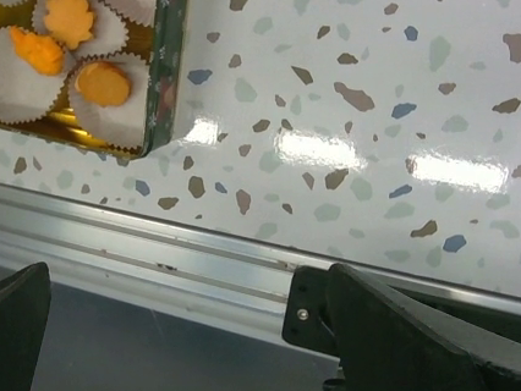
How broad is the orange cookie seen at 102,84? Round it.
about 4 cm
how far apart the orange cookie seen at 102,84 and the white paper cup seen at 17,94
Round it.
about 10 cm
